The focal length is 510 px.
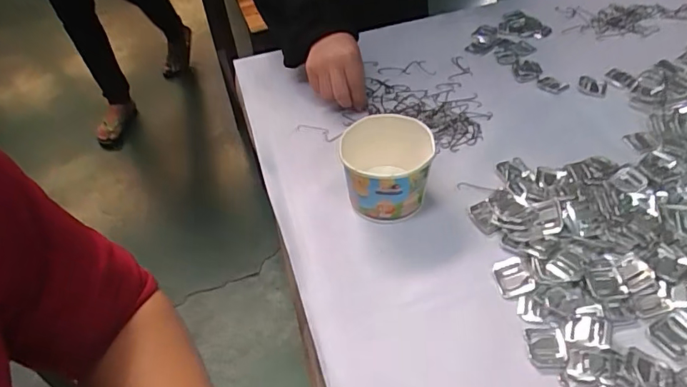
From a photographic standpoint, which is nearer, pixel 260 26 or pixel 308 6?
pixel 308 6

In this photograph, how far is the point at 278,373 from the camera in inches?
48.71

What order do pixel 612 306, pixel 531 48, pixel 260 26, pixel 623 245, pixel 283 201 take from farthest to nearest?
pixel 260 26 → pixel 531 48 → pixel 283 201 → pixel 623 245 → pixel 612 306

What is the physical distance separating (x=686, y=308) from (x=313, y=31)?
1.654 feet

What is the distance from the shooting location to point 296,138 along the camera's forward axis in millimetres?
629

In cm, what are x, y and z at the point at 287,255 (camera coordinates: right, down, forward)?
(-5.5, 6.2, 50.6)

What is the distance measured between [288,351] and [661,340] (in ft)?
3.254

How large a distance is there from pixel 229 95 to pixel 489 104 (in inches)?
61.60

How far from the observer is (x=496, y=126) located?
0.623m

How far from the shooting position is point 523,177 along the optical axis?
21.19 inches

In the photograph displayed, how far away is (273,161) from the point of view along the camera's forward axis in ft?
2.011

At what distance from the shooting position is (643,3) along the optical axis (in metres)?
0.820

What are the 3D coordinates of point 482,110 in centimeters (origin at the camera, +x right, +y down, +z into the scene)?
(17.6, -10.5, 64.7)

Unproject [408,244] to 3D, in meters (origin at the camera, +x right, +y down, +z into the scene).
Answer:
(0.065, 0.051, 0.507)

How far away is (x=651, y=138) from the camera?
1.949ft

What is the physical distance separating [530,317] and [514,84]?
1.189 ft

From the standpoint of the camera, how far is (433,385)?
0.400 metres

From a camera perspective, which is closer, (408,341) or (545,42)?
(408,341)

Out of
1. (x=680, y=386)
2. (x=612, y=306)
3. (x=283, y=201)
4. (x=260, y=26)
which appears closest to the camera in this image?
(x=680, y=386)

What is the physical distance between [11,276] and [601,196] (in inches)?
19.60

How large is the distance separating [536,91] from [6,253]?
0.617 m

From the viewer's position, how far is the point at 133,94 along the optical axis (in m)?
2.616

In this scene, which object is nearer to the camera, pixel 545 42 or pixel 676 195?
pixel 676 195
